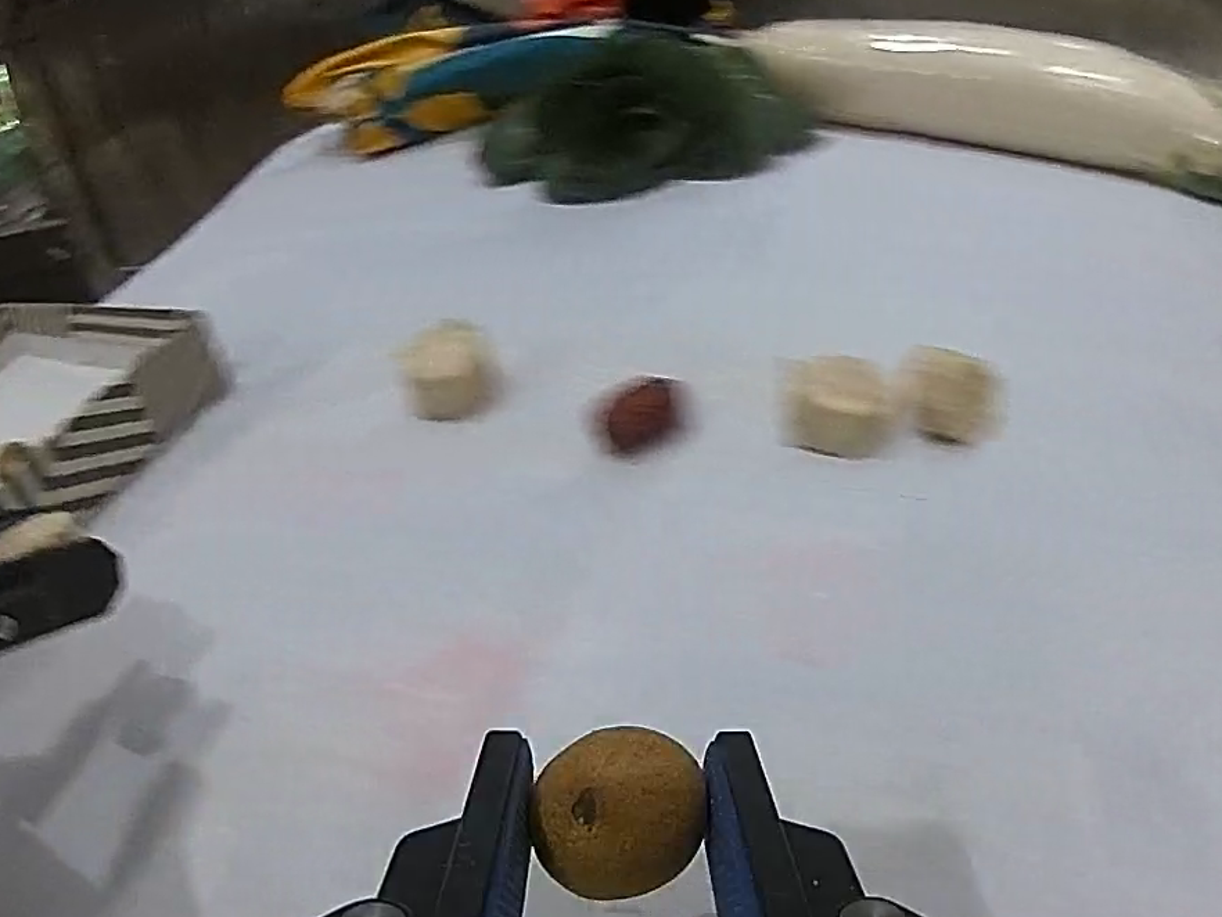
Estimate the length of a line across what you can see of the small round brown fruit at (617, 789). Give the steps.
True size: about 2.3 cm
Edges: (617, 727), (617, 898)
Size in pixels = 898 - 727 = 171 px
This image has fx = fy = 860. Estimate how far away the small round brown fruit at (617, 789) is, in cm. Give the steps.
Depth = focal length * true size / size in pixels = 860 * 2.3 / 171 = 11.6 cm
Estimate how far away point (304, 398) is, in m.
0.314
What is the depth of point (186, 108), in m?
0.858
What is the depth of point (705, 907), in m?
0.155
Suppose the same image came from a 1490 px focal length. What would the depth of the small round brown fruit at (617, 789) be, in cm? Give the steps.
Depth = focal length * true size / size in pixels = 1490 * 2.3 / 171 = 20.0 cm
